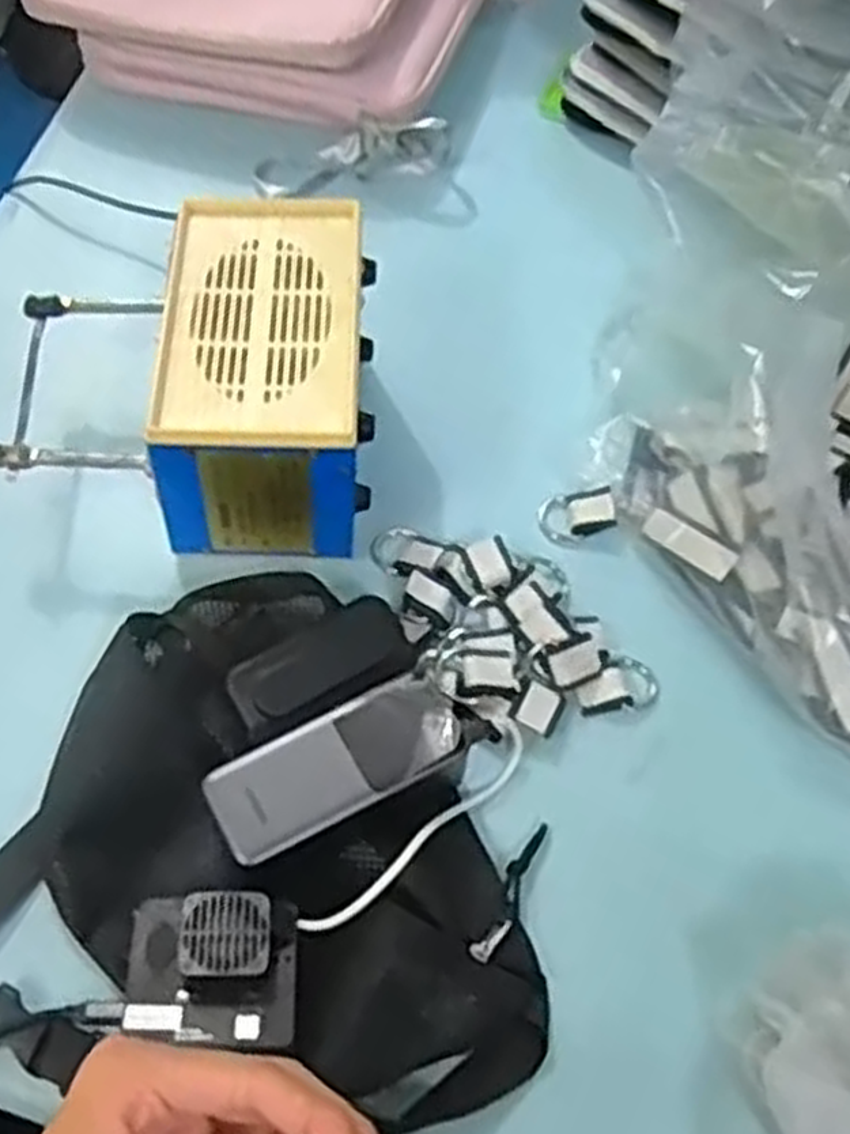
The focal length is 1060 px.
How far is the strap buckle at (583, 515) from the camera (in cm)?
64.9
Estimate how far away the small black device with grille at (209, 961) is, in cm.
48.6
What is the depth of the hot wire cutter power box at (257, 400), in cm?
63.0
